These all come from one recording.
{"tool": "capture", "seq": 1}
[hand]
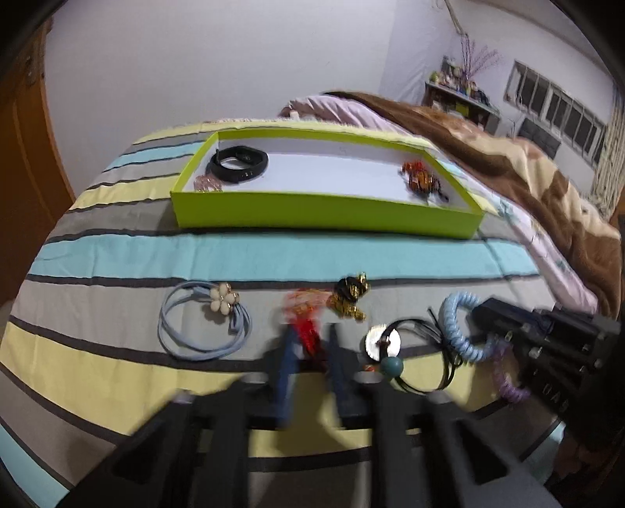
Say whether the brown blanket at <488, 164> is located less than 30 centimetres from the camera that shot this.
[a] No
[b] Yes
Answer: [a]
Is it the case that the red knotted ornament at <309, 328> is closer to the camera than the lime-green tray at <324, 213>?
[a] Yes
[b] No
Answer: [a]
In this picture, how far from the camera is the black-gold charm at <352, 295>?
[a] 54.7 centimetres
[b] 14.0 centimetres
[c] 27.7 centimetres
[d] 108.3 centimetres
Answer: [b]
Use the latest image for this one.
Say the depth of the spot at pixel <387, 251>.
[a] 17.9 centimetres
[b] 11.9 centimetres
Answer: [a]
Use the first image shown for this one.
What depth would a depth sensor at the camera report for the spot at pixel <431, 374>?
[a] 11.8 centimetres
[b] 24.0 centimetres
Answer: [a]
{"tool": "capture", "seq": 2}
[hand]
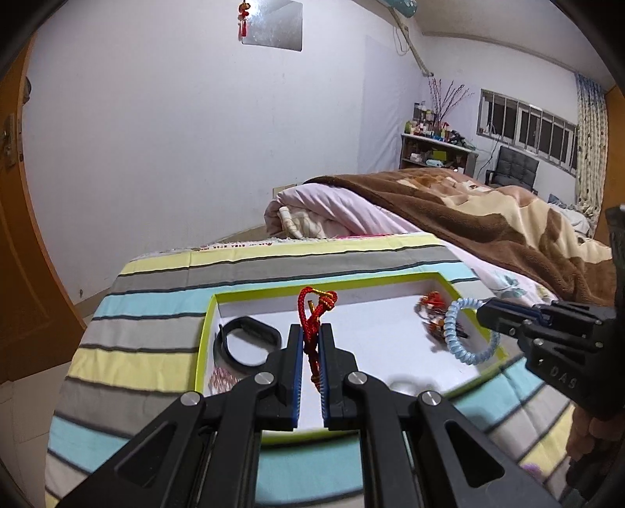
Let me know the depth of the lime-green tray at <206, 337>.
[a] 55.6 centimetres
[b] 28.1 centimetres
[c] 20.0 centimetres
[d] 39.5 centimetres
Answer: [c]
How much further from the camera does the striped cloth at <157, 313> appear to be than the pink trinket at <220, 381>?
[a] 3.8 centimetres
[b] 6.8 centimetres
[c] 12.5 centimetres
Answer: [b]
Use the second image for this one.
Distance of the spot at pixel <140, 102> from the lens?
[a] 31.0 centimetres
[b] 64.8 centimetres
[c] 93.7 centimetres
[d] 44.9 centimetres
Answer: [b]
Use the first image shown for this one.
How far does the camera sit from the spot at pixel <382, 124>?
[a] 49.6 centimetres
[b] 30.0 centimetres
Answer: [a]
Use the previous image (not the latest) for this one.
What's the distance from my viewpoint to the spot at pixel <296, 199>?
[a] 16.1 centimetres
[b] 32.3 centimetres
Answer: [a]
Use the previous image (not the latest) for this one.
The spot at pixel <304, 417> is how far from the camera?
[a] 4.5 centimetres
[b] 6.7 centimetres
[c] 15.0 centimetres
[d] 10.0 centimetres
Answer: [d]
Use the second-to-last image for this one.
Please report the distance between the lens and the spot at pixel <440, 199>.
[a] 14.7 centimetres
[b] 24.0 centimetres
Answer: [b]
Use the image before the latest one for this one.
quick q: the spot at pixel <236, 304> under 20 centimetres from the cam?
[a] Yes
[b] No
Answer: [a]
